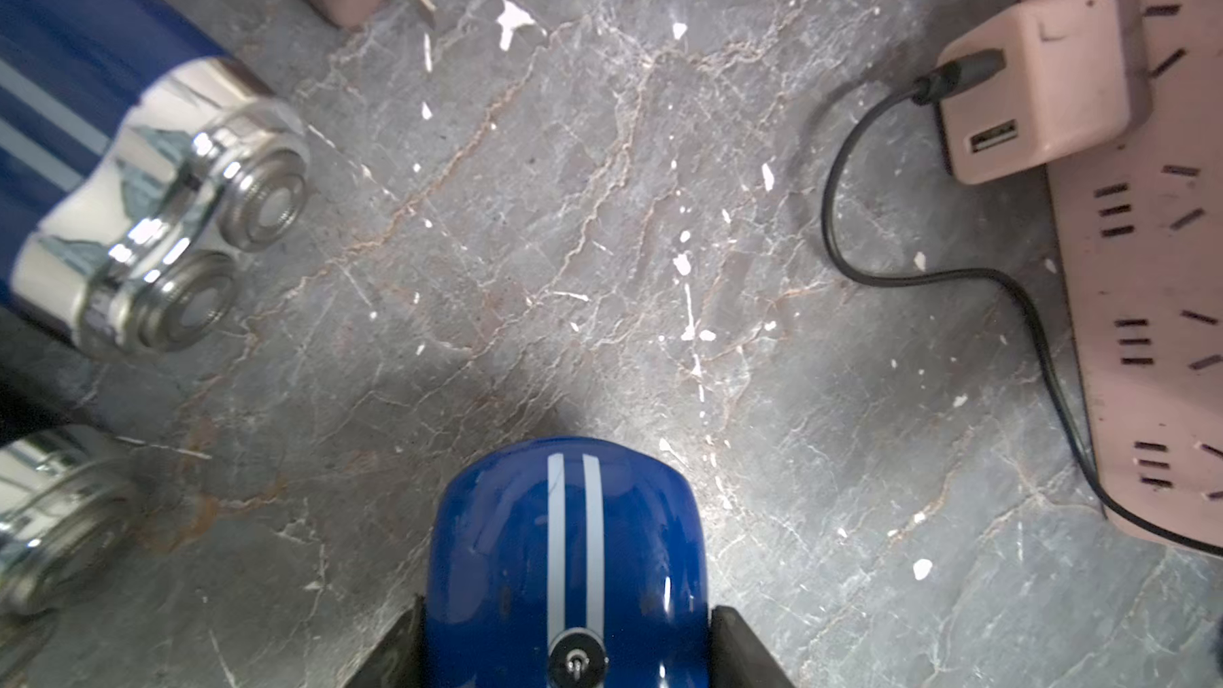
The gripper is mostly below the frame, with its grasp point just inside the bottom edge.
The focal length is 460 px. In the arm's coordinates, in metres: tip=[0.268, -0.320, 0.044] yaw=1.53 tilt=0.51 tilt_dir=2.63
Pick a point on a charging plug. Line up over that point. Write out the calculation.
Charging plug: pixel (1066, 96)
Where the gripper would land: (568, 640)
Error right in the picture ≈ 0.137 m
Error up in the picture ≈ 0.122 m
Picture right, in the arm's axes = (cos(yaw), sin(yaw)) = (cos(1.53), sin(1.53)) = (0.041, 0.999)
Picture up, in the arm's axes = (-sin(yaw), cos(yaw)) = (-0.999, 0.041)
Move = error right × picture right + error up × picture up = 0.137 × (0.041, 0.999) + 0.122 × (-0.999, 0.041) = (-0.116, 0.142) m
Goal = tip + move = (0.268, -0.320) + (-0.116, 0.142) = (0.152, -0.178) m
Length of the move = √((-0.116)² + 0.142²) = 0.183 m
Lined up before the move (within 0.02 m)? 0.183 ≥ 0.02, so no
